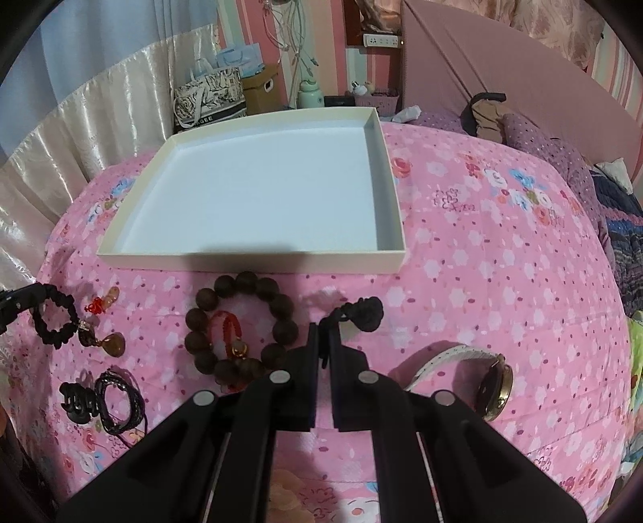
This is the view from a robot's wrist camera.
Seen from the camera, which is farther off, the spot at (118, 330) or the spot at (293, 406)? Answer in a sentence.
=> Between the spot at (293, 406) and the spot at (118, 330), the one that lies farther from the camera is the spot at (118, 330).
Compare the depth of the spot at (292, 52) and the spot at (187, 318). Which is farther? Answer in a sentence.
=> Out of the spot at (292, 52) and the spot at (187, 318), the one further from the camera is the spot at (292, 52).
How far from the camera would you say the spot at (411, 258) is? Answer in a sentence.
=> The image puts the spot at (411, 258) at a depth of 202 mm.
